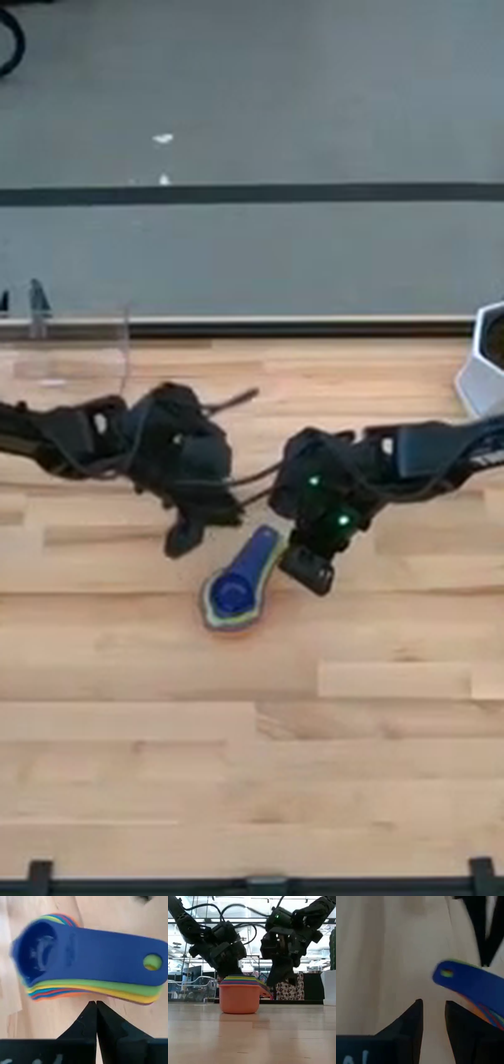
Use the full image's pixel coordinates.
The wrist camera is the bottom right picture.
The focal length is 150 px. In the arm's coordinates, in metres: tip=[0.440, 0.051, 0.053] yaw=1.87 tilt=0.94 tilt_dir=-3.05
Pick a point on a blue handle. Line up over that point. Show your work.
Blue handle: pixel (483, 989)
Spot straight below the gripper: (417, 1029)
Gap right in the image ≈ 0.038 m
Gap up in the image ≈ 0.017 m
Image right, in the arm's axes = (cos(yaw), sin(yaw)) = (cos(1.87), sin(1.87)) = (-0.295, 0.956)
Image up, in the arm's axes = (-sin(yaw), cos(yaw)) = (-0.956, -0.295)
Move = gap right × image right + gap up × image up = 0.038 × (-0.295, 0.956) + 0.017 × (-0.956, -0.295) = (-0.027, 0.031) m
Goal = tip + move = (0.440, 0.051) + (-0.027, 0.031) = (0.413, 0.082) m
Distance to move = √((-0.027)² + 0.031²) = 0.041 m
Lined up before moving (within 0.02 m)? 0.041 ≥ 0.02, so no
